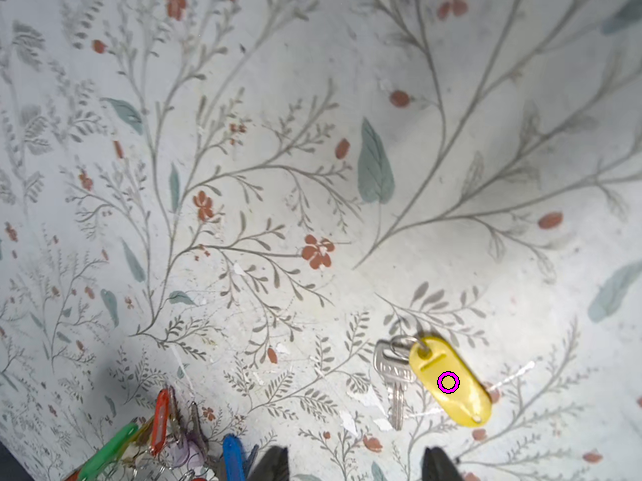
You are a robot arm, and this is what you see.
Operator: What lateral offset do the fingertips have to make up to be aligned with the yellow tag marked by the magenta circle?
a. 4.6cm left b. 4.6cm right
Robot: b
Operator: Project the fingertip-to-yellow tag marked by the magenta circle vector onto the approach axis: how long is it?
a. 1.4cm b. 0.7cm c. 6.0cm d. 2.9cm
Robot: c
